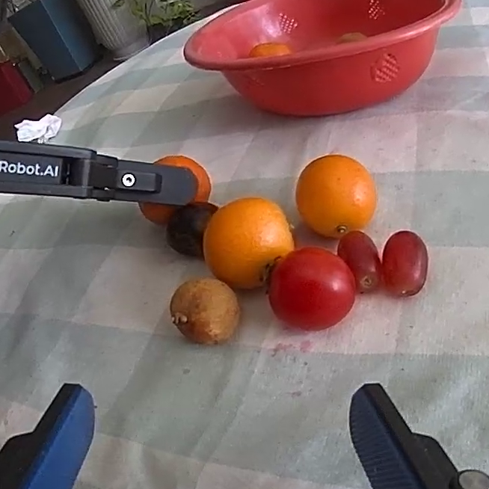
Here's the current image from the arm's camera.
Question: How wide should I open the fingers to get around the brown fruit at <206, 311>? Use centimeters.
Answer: It measures about 2.9 centimeters.

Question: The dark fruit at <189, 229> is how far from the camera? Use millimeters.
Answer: 218 millimeters.

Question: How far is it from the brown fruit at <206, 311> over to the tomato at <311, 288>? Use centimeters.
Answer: About 4.2 centimeters.

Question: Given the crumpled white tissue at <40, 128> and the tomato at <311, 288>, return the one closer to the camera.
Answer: Should be the tomato.

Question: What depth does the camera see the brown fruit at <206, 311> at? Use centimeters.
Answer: The depth is 17.7 centimeters.

